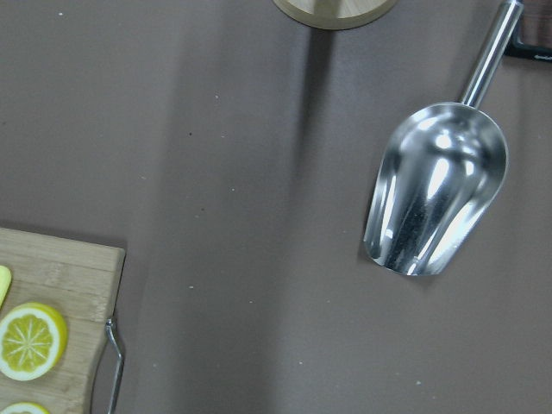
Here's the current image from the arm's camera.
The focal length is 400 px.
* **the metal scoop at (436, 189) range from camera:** 34 cm
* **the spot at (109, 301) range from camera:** 35 cm
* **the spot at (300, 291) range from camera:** 36 cm
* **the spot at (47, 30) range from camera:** 40 cm
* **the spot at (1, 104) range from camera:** 39 cm
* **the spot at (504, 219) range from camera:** 36 cm
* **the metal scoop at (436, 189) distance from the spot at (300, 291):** 15 cm
